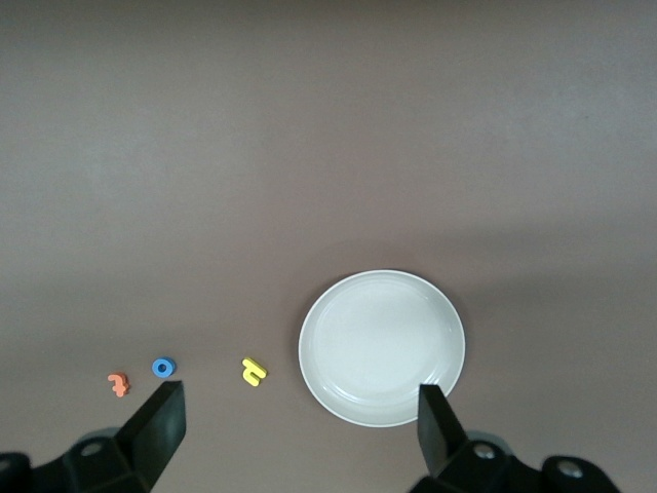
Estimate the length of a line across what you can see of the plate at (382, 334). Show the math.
Physical span ≈ 19.8 cm
Opposite edges: (315, 397), (445, 297)
Span in the image = √((445 - 315)² + (397 - 297)²) = 164 px
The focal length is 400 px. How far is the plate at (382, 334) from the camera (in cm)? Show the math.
Depth = focal length · physical span / span in the image = 400 · 19.8 / 164 = 48.3 cm
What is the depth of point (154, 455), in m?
0.123
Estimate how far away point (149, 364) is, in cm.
49.8
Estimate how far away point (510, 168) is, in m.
0.461
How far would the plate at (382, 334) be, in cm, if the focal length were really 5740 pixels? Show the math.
Depth = focal length · physical span / span in the image = 5740 · 19.8 / 164 = 693.0 cm
